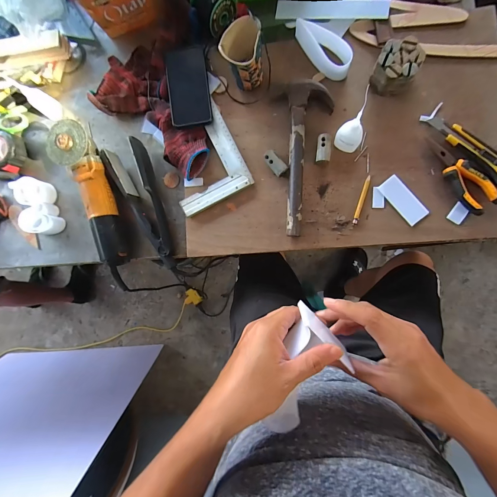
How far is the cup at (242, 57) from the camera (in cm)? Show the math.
Edge pixels: (243, 15), (245, 91)
Real span ≈ 13.9 cm
Span in pixels = sqrt((245 - 243)^2 + (91 - 15)^2) = 76 px
Focal length ≈ 260 px
Depth = focal length * real span / span in pixels = 260 * 13.9 / 76 = 47.6 cm
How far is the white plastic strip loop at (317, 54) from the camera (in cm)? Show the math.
Edge pixels: (295, 24), (349, 69)
Real span ≈ 13.0 cm
Span in pixels = sqrt((349 - 295)^2 + (69 - 24)^2) = 70 px
Depth = focal length * real span / span in pixels = 260 * 13.0 / 70 = 48.3 cm
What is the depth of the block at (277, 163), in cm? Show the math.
Edge pixels: (265, 153), (285, 174)
Real span ≈ 5.6 cm
Span in pixels = sqrt((285 - 265)^2 + (174 - 153)^2) = 29 px
Depth = focal length * real span / span in pixels = 260 * 5.6 / 29 = 50.2 cm
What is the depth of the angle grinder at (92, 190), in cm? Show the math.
Edge pixels: (56, 122), (125, 256)
Real span ≈ 30.6 cm
Span in pixels = sqrt((125 - 56)^2 + (256 - 122)^2) = 151 px
Depth = focal length * real span / span in pixels = 260 * 30.6 / 151 = 52.7 cm
